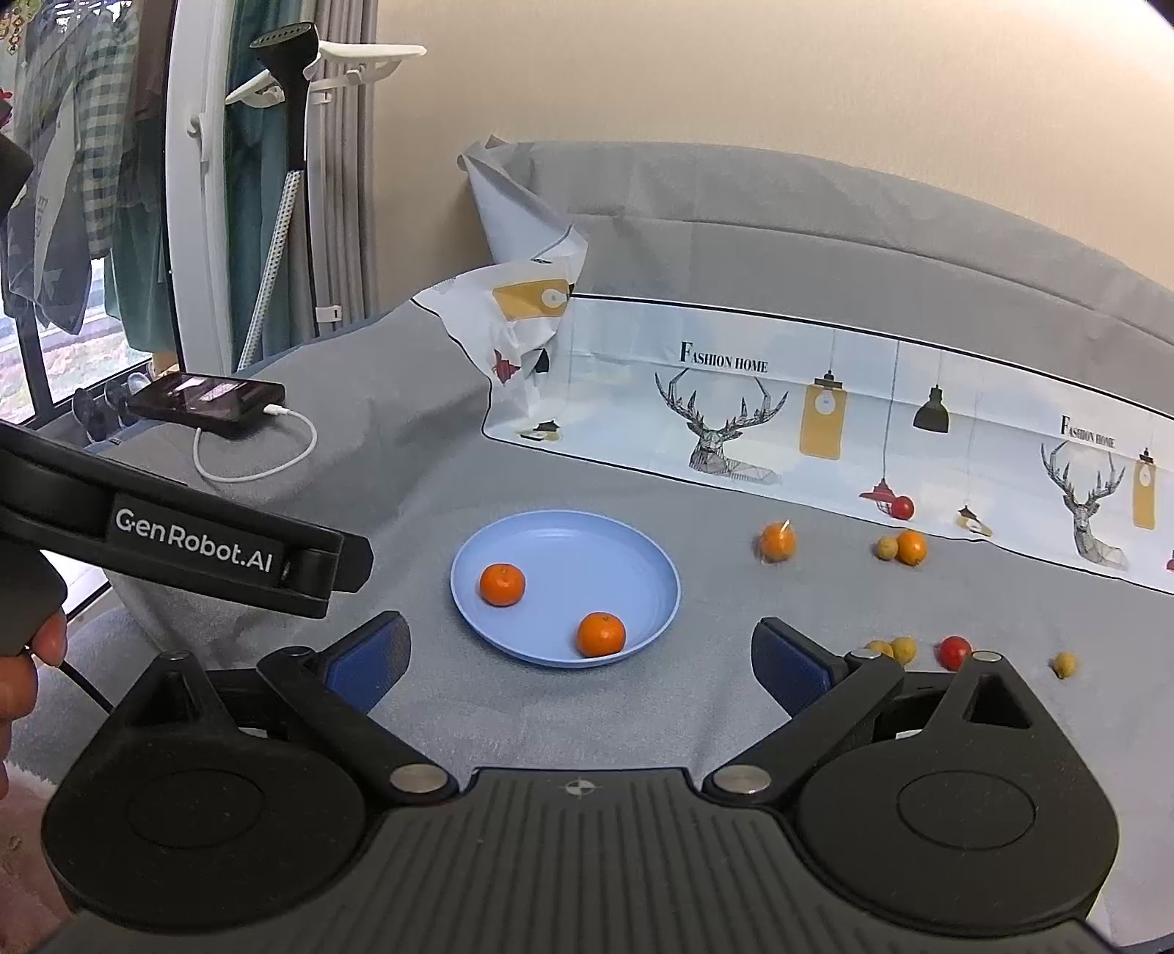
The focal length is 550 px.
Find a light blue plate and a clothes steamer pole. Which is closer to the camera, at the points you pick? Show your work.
Light blue plate: pixel (573, 536), depth ≈ 53.2 cm
Clothes steamer pole: pixel (294, 147), depth ≈ 65.3 cm
Comparison: 53.2 < 65.3
Closer to the camera: light blue plate
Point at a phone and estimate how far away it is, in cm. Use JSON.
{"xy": [206, 402], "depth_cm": 37.4}
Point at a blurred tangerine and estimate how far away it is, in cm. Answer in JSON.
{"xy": [776, 541], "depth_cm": 52.4}
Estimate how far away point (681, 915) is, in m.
0.037
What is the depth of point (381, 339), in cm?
56.3
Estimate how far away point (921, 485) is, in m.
0.653
